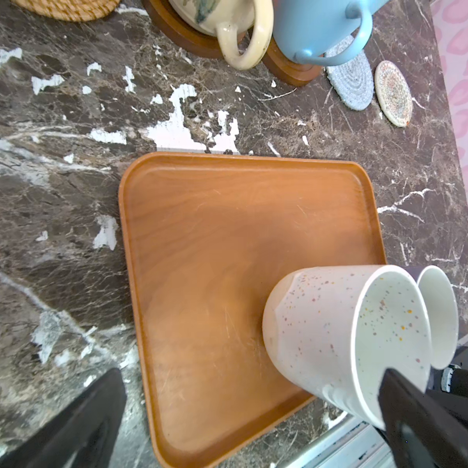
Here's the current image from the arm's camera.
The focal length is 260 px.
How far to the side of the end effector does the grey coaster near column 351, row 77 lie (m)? right: 0.150 metres
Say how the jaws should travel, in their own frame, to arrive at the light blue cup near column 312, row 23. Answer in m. right: 0.065 metres, up: 0.144 metres and forward: 0.251 metres
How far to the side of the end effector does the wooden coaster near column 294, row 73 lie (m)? right: 0.056 metres
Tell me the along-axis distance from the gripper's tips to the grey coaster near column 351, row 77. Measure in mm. approx. 363 millimetres
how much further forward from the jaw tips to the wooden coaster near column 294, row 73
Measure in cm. approx. 28.5 centimetres
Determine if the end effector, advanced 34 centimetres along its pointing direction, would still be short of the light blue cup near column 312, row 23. no
